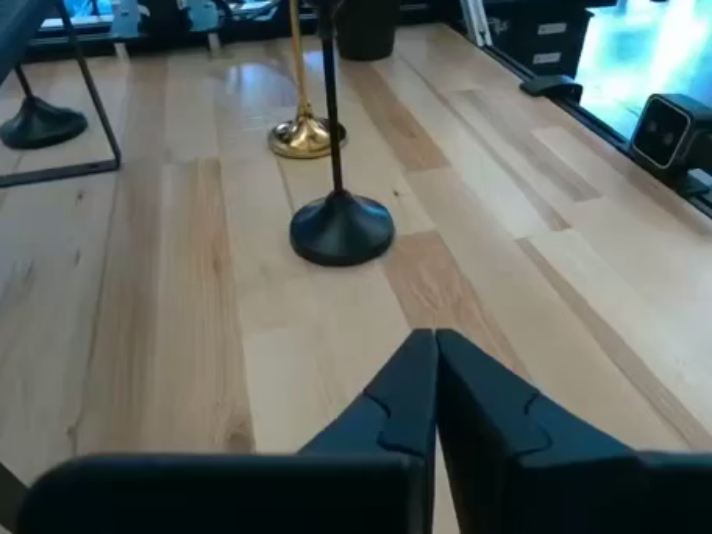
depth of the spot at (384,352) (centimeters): 27.1
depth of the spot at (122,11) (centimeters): 63.2
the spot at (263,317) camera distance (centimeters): 29.4
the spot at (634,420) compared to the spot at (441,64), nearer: spot at (634,420)
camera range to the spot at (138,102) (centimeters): 53.7
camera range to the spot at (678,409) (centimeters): 23.4
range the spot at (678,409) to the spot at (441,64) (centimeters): 48.1
